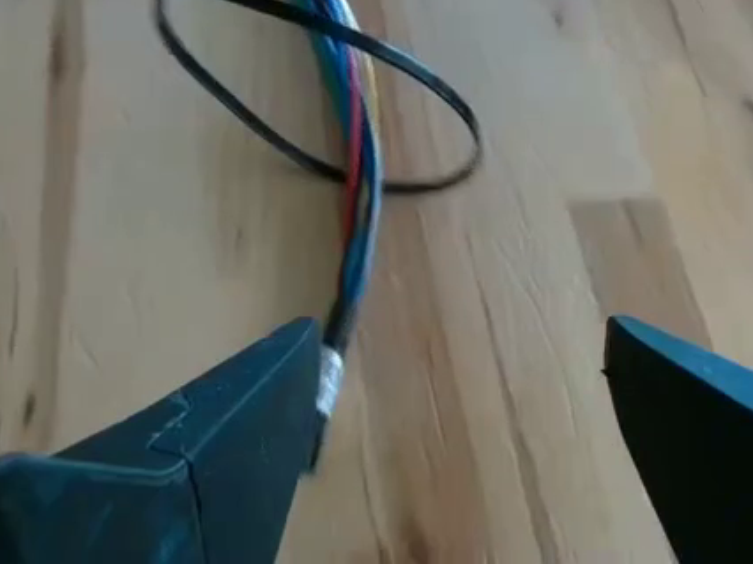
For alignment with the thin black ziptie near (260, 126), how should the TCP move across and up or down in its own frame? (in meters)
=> Left by 0.063 m, up by 0.025 m
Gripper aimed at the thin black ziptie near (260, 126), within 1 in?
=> No
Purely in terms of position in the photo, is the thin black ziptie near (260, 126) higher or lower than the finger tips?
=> Higher
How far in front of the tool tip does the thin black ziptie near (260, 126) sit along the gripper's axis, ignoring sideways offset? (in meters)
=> Roughly 0.100 m
